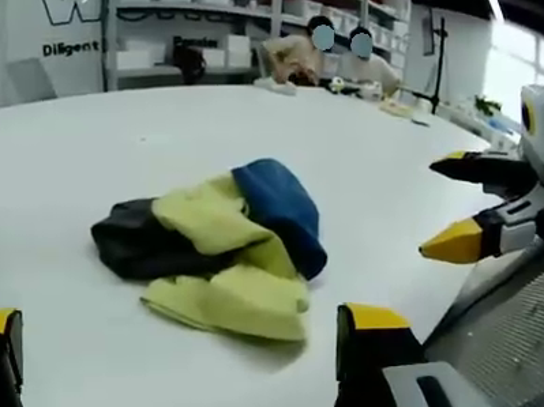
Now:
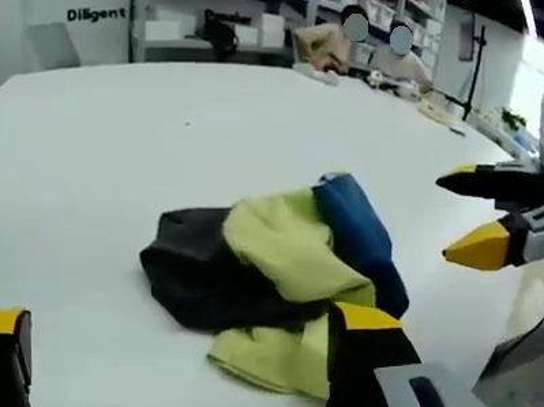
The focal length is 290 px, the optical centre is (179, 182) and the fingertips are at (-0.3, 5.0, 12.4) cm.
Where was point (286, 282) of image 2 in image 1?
[202, 240]
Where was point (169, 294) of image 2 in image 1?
[112, 255]
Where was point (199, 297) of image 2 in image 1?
[134, 255]
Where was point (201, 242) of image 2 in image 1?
[136, 216]
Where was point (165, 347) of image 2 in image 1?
[109, 298]
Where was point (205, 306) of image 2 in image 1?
[139, 262]
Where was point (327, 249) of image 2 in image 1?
[241, 215]
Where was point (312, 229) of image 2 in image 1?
[230, 201]
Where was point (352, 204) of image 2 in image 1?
[268, 180]
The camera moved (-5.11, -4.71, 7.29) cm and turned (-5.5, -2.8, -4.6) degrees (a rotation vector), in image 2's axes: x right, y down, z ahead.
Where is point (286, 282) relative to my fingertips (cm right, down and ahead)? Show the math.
In image 1: (202, 240)
Lens distortion: too large to triangulate
Depth by eye ≈ 19.9 cm
Right of the camera ≈ 8.1 cm
Down from the camera ≈ 7.6 cm
Offset = (right, down, depth) - fingertips = (8.1, 7.6, 19.9) - (-0.3, 5.0, 12.4) = (8.4, 2.6, 7.5) cm
If I closed now, would that point be between the fingertips? no
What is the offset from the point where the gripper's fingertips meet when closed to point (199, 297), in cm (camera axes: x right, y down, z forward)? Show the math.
In image 1: (134, 255)
Lens distortion: small
Without the rotation = (134, 255) rotated by (5.5, 2.8, 4.6) degrees = (145, 222)
Parallax in y = 222 - 297 = -75 px
Pixels from centre = 222 - 182 = 40 px
Depth = (focal length · move down - pixels from centre · move ahead) / parallax = (290 · (-4.71) - 40 · 7.29) / (-75) = (-1365.9 - 291.6) / (-75) = -1657.5 / (-75) = 22.1 cm
Right of the camera ≈ 1.6 cm
Down from the camera ≈ 9.3 cm
Offset = (right, down, depth) - fingertips = (1.6, 9.3, 22.1) - (-0.3, 5.0, 12.4) = (1.9, 4.3, 9.7) cm
If I closed now, would that point be between the fingertips? no
